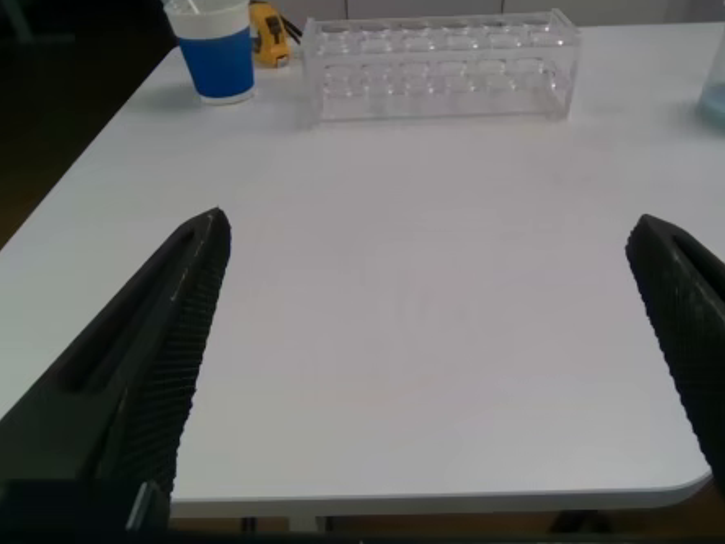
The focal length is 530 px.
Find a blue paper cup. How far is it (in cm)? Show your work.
Location: (213, 31)
Edges: (186, 61), (250, 39)
Size in pixels = √((250 - 186)² + (61 - 39)²) = 68 px
True size ≈ 6.3 cm
Distance from the camera = focal length × true size / size in pixels = 530 × 6.3 / 68 = 49.1 cm
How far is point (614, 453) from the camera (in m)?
0.235
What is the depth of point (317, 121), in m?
0.490
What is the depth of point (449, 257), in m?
0.341
